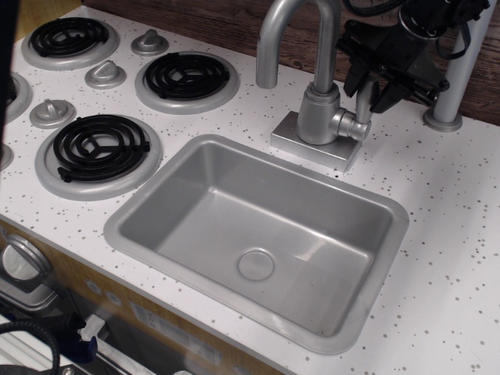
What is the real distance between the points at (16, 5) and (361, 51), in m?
0.345
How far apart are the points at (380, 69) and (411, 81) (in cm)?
2.9
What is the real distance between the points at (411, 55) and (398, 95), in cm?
4.5
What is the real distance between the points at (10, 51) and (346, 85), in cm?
36.2
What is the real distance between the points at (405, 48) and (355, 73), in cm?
5.4
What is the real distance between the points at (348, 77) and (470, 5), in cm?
12.6
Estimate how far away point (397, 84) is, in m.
0.418
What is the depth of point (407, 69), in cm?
40.2
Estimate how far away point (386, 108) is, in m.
0.444
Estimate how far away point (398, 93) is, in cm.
42.1
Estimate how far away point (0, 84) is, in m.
0.130
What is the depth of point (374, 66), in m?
0.424
